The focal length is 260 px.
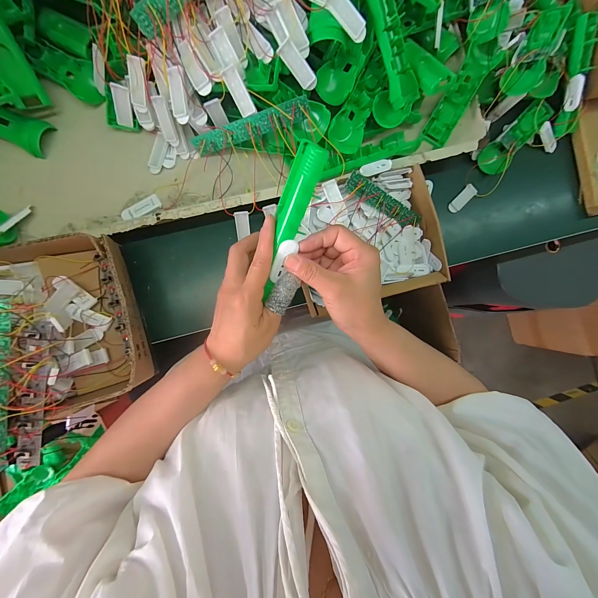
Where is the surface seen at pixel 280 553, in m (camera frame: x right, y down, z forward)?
(-0.011, 0.145, 0.151)

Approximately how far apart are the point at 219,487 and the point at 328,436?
3.50 inches

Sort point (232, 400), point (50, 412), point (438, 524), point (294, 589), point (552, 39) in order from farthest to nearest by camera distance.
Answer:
1. point (552, 39)
2. point (50, 412)
3. point (232, 400)
4. point (438, 524)
5. point (294, 589)

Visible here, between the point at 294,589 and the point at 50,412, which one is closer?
the point at 294,589

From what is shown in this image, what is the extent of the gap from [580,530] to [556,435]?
0.112m

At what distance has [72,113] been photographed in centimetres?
37.5

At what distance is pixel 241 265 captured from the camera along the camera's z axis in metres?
0.258

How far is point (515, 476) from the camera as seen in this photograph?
190 mm

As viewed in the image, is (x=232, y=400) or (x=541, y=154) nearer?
(x=232, y=400)

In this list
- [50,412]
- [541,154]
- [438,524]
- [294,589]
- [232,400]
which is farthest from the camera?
[541,154]

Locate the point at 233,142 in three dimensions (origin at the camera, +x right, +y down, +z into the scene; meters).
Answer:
(-0.092, -0.219, 0.368)

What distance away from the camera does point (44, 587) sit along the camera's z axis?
0.156 meters

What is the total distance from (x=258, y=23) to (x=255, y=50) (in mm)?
29

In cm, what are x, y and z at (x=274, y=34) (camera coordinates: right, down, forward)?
(-2.8, -30.3, 30.2)

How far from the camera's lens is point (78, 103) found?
37.2 centimetres

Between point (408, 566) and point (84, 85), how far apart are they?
0.617 m

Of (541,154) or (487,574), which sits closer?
(487,574)

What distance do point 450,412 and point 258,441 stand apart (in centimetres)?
19.2

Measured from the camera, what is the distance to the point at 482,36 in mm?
372

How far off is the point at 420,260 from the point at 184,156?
391 millimetres

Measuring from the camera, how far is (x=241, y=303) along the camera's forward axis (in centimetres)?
23.7

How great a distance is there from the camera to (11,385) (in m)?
0.294

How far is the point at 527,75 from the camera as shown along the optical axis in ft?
1.212
